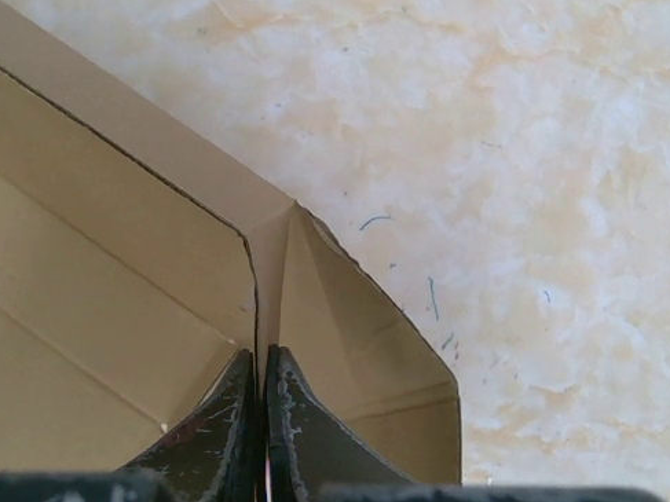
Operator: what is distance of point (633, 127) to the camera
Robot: about 0.381m
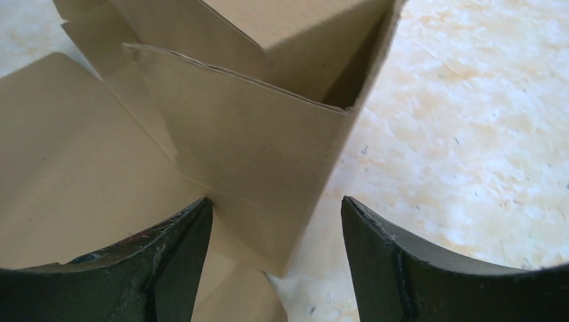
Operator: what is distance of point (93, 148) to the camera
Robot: about 0.271m
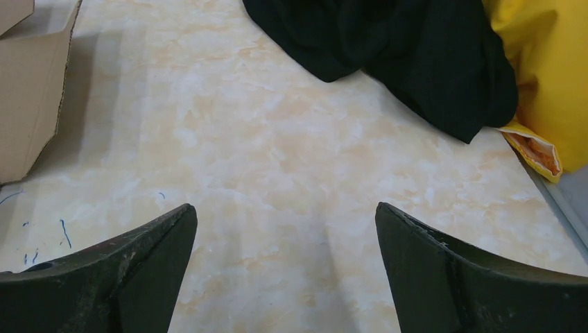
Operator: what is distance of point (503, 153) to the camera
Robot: about 0.274m
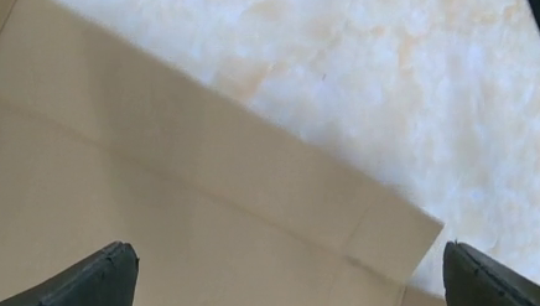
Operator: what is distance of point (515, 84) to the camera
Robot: about 0.517m
